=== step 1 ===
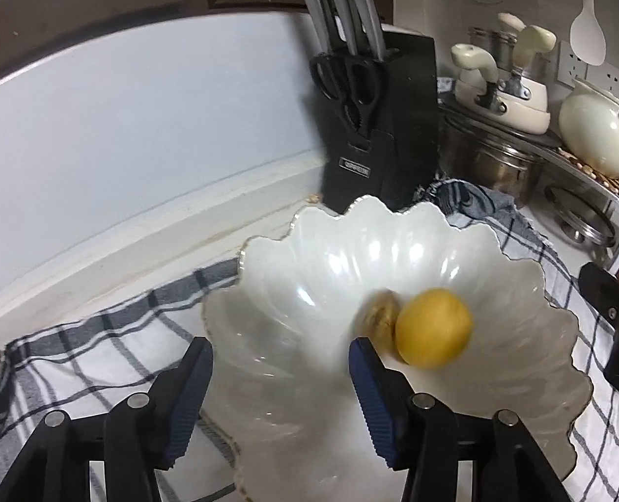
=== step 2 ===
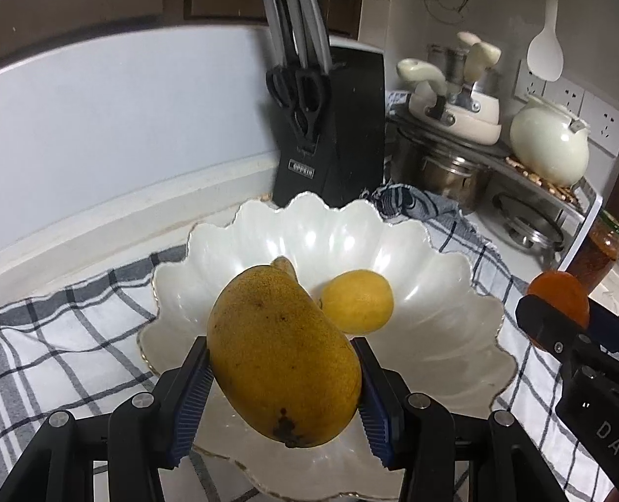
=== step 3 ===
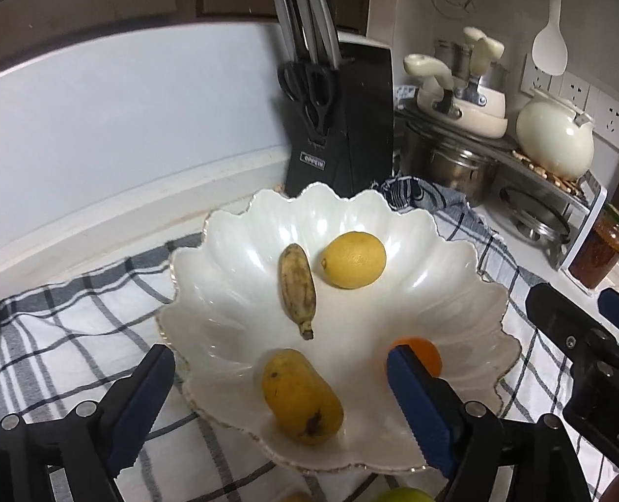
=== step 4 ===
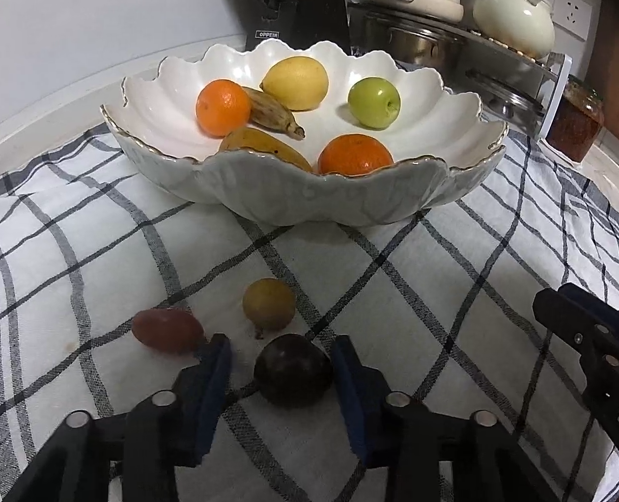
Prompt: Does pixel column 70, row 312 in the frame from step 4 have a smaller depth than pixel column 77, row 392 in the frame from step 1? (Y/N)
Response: Y

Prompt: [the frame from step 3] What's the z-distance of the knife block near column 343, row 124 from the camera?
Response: around 338 millimeters

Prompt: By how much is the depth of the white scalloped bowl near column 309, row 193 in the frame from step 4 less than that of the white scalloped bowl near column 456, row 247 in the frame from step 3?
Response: 174 millimeters

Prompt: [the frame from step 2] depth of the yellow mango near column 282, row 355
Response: around 89 millimeters

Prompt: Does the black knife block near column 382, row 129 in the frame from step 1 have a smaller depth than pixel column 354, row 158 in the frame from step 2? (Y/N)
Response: Y

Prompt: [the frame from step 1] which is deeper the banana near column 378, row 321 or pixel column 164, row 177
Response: pixel column 164, row 177

